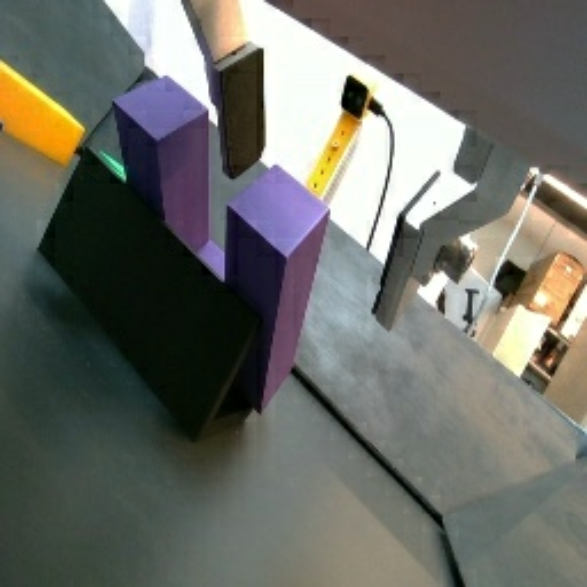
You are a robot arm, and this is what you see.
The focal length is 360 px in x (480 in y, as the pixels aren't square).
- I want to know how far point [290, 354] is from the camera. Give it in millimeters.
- 198 mm
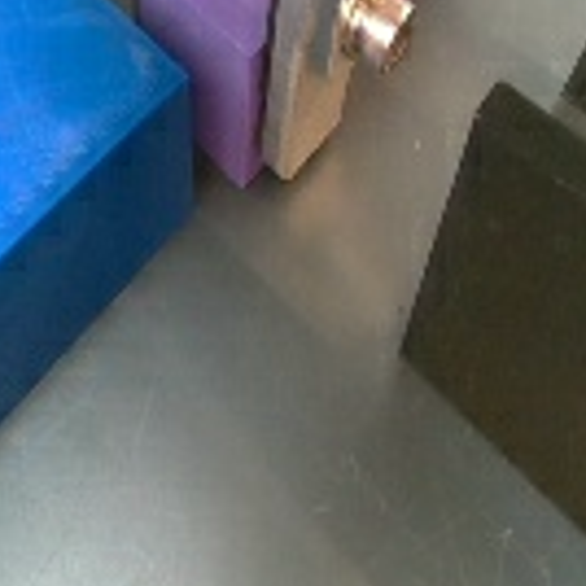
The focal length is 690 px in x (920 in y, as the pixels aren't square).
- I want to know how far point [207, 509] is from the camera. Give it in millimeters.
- 117 mm
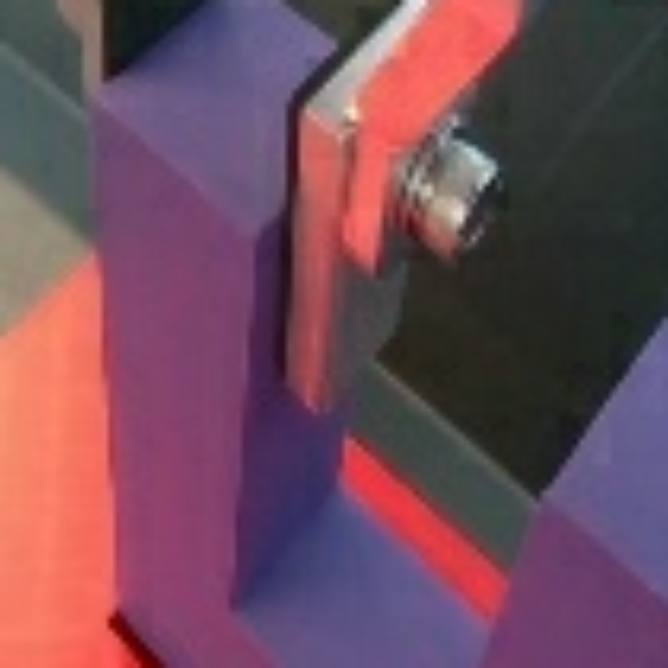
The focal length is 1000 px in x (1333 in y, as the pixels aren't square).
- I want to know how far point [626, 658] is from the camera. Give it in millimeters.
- 113 mm
